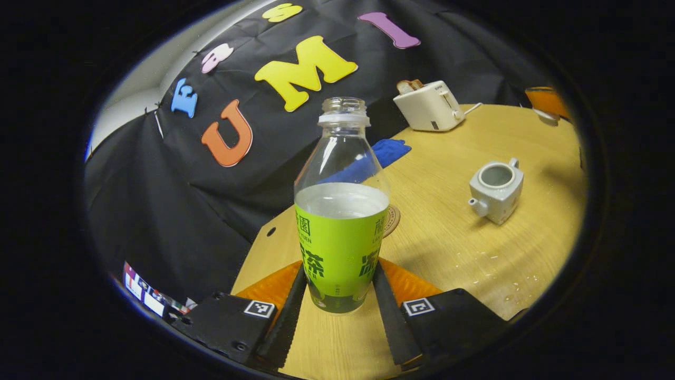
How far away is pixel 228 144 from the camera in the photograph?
566mm

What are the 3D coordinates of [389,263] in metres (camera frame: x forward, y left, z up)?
(0.126, -0.044, -0.066)

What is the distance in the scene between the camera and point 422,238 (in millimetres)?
200

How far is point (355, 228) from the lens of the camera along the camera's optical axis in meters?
0.09

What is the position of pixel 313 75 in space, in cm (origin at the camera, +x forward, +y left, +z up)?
(45.5, 8.4, 47.9)

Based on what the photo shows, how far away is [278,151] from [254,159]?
11.1 centimetres

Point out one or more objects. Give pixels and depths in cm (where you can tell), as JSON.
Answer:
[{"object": "open teapot", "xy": [495, 190]}, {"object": "coaster", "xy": [392, 220], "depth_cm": 26.1}]

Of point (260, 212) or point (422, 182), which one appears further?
point (260, 212)

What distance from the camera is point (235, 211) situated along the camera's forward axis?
729 mm

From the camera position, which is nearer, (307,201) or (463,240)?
(307,201)

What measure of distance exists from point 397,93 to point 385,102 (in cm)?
6.6

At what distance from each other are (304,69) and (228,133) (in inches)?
16.32

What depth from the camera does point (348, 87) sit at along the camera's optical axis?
1.569 feet

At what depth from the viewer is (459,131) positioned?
344mm

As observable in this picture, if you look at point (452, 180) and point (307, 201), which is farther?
point (452, 180)

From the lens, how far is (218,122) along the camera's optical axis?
520mm

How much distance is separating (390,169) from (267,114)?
50.5 centimetres

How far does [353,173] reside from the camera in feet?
0.30
